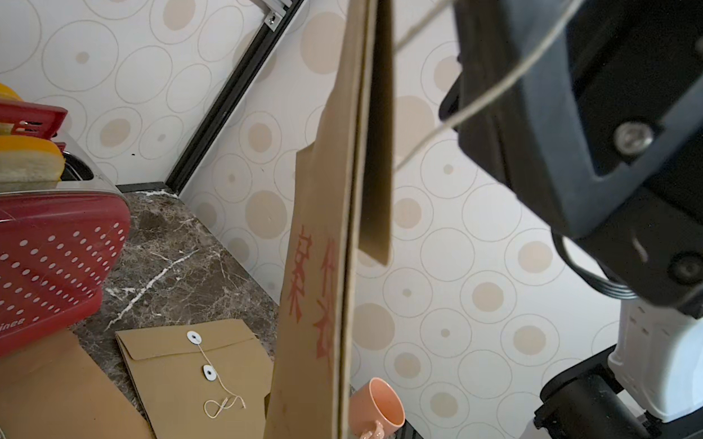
distance the surface at [300, 90] to the surface at [163, 250] - 0.408 meters
the surface at [206, 357] depth value - 0.557 meters
3D distance between the surface at [429, 229] and the surface at [49, 0] - 0.659 meters
the surface at [50, 98] camera depth - 0.519 meters
distance from the surface at [206, 357] to the surface at [373, 8] - 0.582 meters
